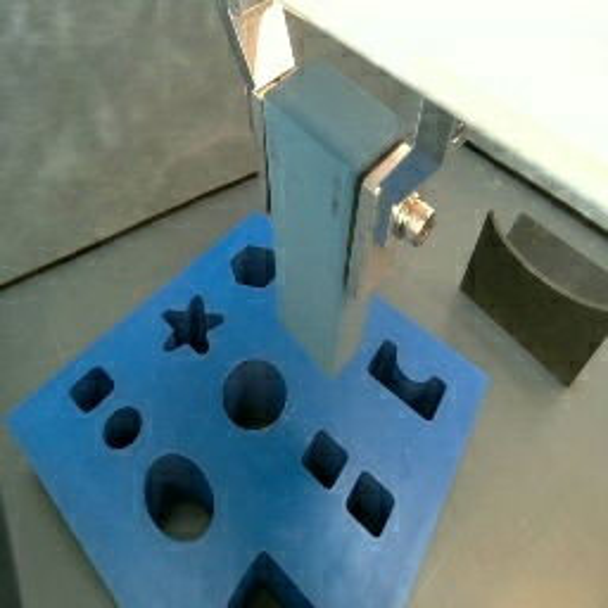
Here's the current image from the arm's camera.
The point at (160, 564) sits 188 millimeters from the camera.
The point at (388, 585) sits 191 millimeters from the camera.
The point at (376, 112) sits 121 millimeters from the camera.
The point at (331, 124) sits 118 millimeters from the camera.
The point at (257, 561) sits 198 millimeters from the camera.
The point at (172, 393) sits 243 millimeters from the camera.
